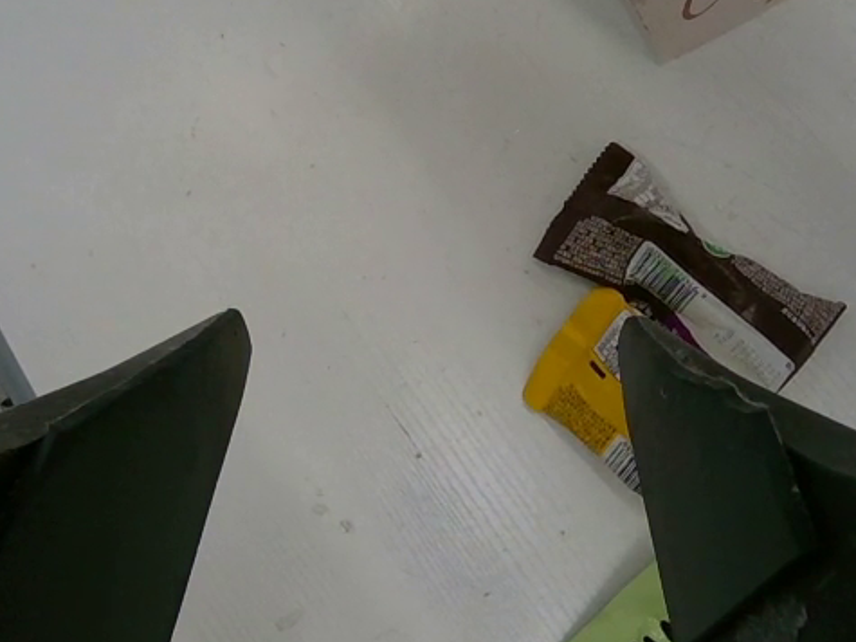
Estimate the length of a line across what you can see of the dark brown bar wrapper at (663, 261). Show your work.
Physical size: about 11.5 cm
Edges: (572, 196), (803, 362)
Size in pixels = sqrt((803 - 572)^2 + (362 - 196)^2) = 284 px
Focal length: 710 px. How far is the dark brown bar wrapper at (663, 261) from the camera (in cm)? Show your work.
Depth = focal length * physical size / size in pixels = 710 * 11.5 / 284 = 28.8 cm
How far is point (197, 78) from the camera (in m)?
0.385
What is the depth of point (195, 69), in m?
0.386
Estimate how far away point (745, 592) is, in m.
0.085
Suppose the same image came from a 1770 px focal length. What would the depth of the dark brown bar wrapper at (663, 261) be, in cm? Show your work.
Depth = focal length * physical size / size in pixels = 1770 * 11.5 / 284 = 71.7 cm
